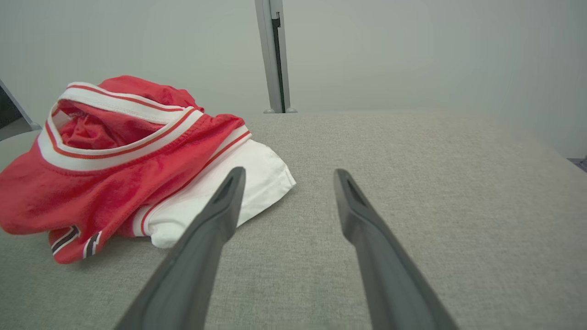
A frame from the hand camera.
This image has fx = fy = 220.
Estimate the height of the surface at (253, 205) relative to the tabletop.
1.7 centimetres
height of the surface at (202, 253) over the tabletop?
11.0 centimetres
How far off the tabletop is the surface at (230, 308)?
0.0 centimetres
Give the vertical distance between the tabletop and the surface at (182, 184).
3.2 centimetres
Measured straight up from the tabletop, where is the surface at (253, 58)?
1.7 centimetres
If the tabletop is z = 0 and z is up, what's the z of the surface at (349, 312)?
0.0 centimetres
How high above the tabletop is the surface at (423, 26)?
8.0 centimetres
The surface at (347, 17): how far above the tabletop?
10.4 centimetres
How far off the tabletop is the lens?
17.0 centimetres
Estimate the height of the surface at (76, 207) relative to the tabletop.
5.1 centimetres
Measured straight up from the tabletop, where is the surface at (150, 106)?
8.9 centimetres
